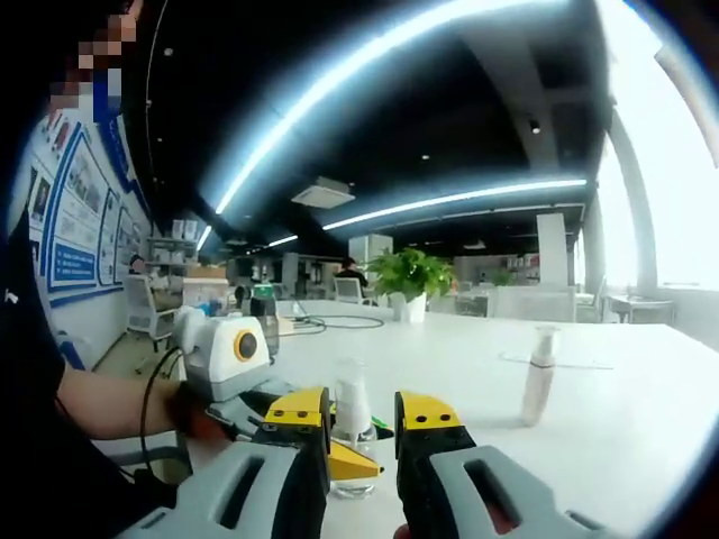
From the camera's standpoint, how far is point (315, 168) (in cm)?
335.9

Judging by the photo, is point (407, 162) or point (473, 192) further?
point (473, 192)

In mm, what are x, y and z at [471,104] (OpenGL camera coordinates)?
(1079, 1838, -1860)

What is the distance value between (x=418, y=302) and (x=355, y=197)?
11.877 ft

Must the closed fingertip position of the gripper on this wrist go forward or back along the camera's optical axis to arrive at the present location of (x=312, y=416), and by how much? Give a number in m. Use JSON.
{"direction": "back", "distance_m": 0.050}

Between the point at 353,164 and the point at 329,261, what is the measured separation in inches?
106.20

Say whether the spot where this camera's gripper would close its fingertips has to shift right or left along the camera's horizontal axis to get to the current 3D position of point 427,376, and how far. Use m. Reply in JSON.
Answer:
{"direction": "right", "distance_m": 0.100}

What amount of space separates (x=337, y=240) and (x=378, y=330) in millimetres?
4961

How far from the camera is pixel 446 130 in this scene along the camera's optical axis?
236.5 cm

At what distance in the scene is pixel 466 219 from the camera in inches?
185.96

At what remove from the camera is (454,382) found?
38.4 cm

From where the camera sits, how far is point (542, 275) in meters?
4.048

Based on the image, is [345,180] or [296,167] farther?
[345,180]

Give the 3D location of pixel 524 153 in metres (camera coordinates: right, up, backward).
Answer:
(2.112, 1.709, -2.419)

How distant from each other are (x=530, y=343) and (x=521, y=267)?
519.4cm

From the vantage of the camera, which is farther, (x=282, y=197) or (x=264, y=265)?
(x=264, y=265)

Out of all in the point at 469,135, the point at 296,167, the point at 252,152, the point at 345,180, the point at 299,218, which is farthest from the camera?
the point at 299,218

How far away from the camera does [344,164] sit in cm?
325.0

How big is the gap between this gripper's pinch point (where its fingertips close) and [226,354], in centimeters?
12.7

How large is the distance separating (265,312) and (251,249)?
5753 mm

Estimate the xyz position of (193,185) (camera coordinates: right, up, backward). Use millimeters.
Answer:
(-3213, 1694, -3246)

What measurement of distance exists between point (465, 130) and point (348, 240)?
386.7cm

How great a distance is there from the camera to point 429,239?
18.096 feet

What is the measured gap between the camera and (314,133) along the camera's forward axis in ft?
8.353

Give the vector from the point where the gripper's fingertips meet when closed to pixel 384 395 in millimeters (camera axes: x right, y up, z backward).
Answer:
(13, -131, -218)

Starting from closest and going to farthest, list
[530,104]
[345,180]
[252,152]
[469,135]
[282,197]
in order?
[530,104] → [469,135] → [252,152] → [345,180] → [282,197]

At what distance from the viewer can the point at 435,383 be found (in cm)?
38.6
